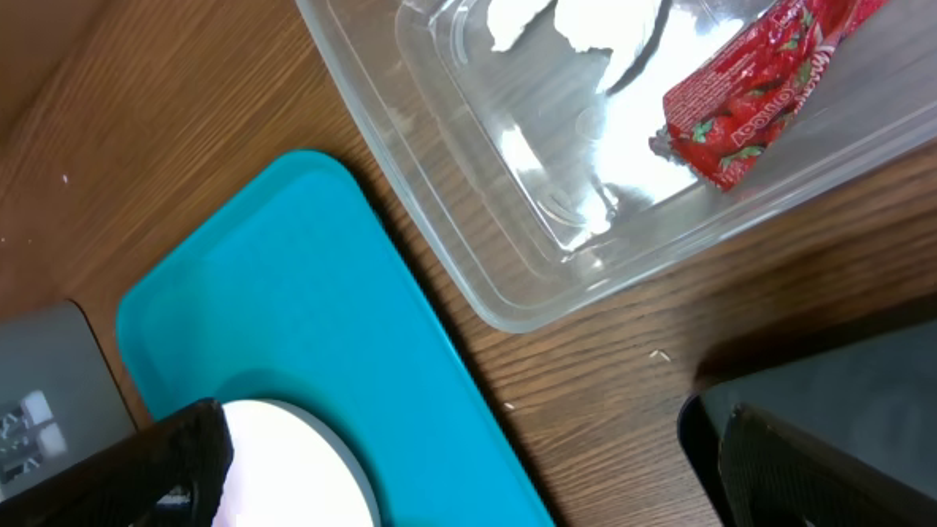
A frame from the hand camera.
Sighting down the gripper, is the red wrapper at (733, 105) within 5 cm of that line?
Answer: no
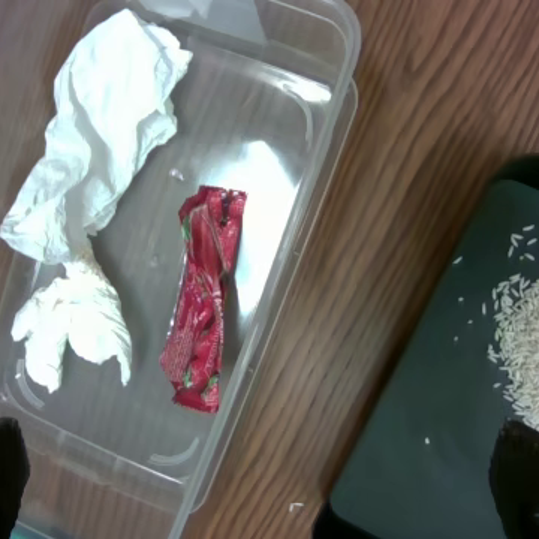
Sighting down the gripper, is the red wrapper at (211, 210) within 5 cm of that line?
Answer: yes
